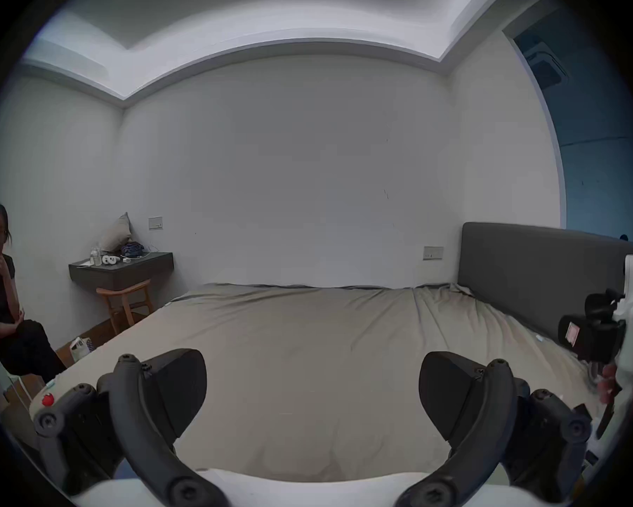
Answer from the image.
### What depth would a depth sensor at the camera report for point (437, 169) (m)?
Point (437, 169) has a depth from the camera of 1.20 m.

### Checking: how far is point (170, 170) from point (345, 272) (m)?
Measured in 3D, the distance from point (170, 170) to point (345, 272) is 1.59 m.

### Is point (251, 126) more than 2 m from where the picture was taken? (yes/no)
No

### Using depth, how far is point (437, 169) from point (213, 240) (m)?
Between point (437, 169) and point (213, 240), the distance is 1.71 m.

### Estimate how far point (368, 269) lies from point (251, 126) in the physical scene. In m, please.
The straight-line distance between point (251, 126) and point (368, 269) is 1.31 m.

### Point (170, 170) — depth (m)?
The scene depth at point (170, 170) is 1.24 m.

